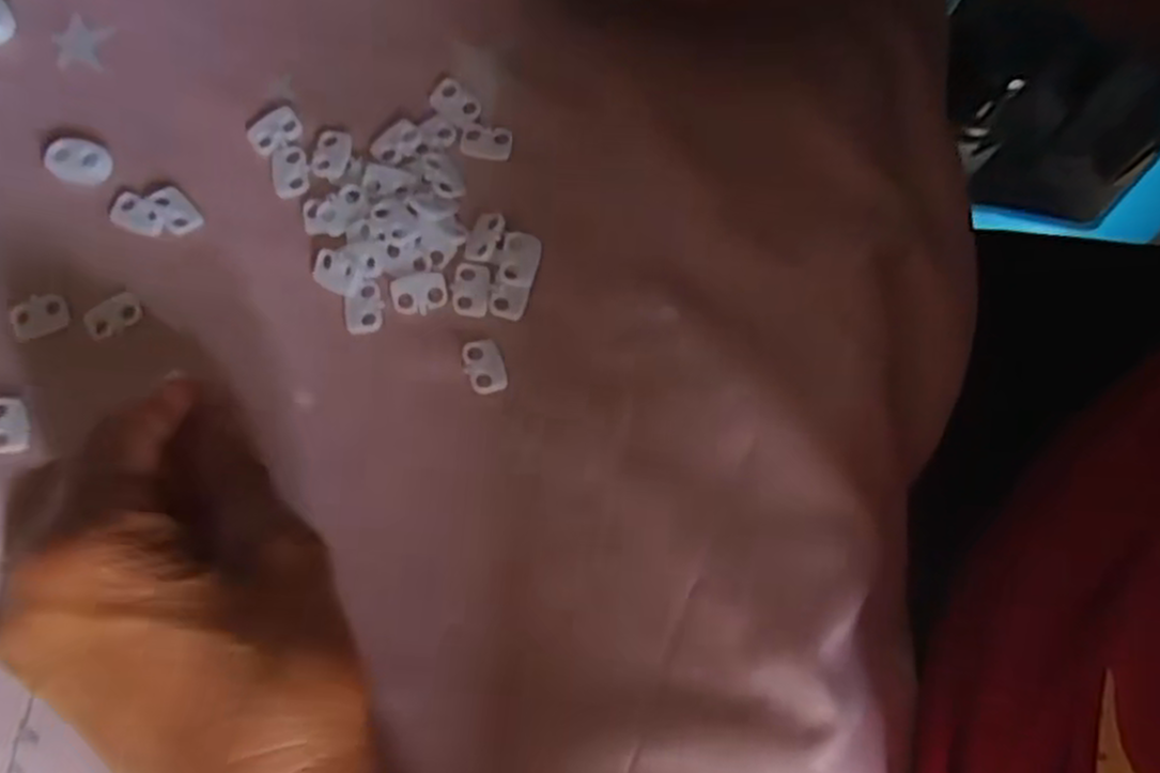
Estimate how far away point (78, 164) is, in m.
0.289
